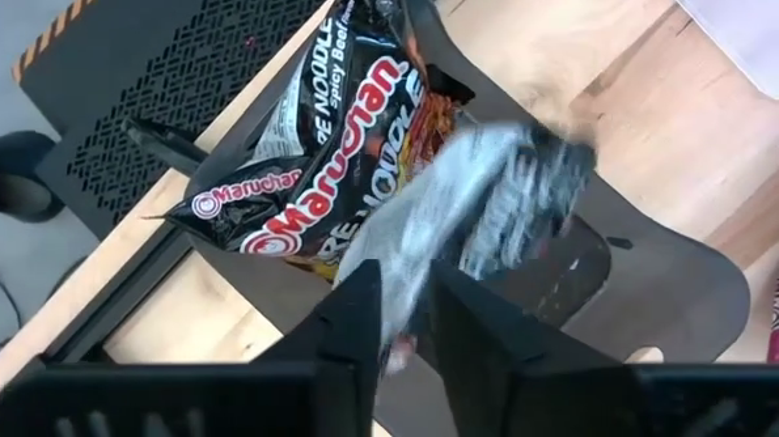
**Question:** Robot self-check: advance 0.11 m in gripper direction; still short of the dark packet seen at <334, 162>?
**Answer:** nope

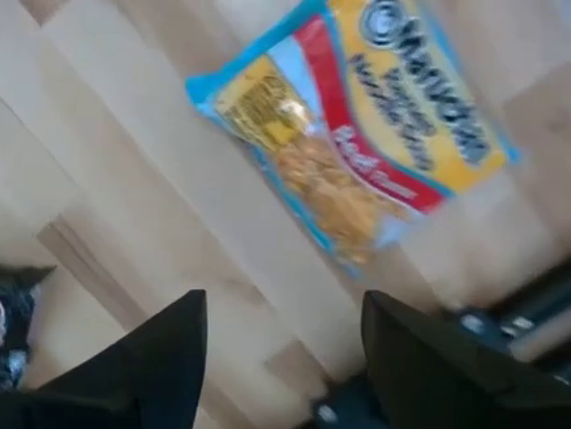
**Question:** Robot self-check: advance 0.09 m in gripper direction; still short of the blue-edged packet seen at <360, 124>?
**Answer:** yep

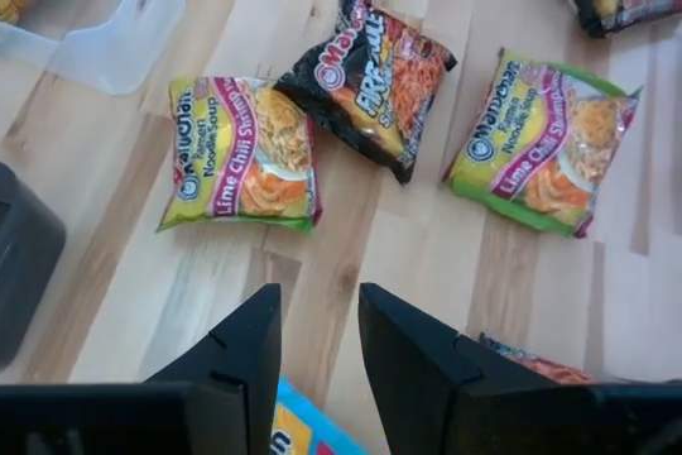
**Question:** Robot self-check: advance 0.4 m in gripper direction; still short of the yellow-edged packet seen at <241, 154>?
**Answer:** nope

